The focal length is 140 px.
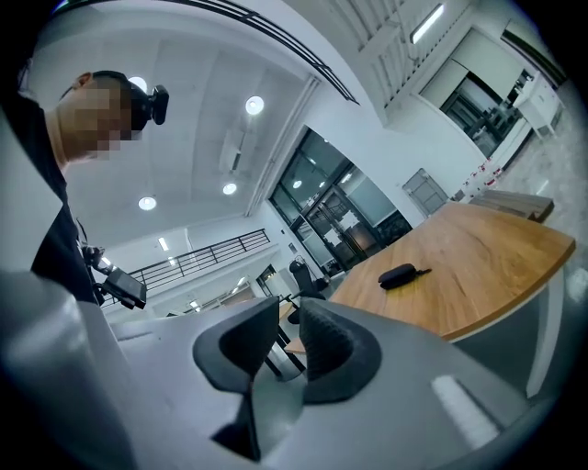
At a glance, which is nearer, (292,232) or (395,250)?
(395,250)

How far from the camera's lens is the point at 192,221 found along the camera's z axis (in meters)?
4.488

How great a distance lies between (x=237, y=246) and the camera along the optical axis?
479.7 centimetres

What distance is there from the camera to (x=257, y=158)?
4.291 m

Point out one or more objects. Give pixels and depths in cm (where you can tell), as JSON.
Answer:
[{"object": "table", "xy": [477, 267]}, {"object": "case", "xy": [399, 274], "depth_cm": 40.8}]

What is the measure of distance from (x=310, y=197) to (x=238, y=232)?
9.955 feet

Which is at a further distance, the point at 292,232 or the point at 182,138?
the point at 292,232

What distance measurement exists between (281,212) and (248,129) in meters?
3.063

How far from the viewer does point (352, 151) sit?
290.7cm

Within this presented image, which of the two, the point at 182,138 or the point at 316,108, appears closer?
the point at 182,138

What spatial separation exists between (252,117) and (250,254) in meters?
4.251

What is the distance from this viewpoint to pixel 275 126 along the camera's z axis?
361.2cm

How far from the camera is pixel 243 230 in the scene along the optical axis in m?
5.384

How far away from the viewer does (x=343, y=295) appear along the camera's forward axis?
0.768 metres

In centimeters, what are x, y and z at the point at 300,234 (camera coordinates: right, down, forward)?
(34.8, 12.5, 502.1)

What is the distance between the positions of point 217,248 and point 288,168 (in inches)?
146.95

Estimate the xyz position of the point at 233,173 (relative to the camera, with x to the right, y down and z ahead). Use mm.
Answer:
(-1918, -1913, 4252)

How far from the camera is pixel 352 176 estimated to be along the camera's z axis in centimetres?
339.2
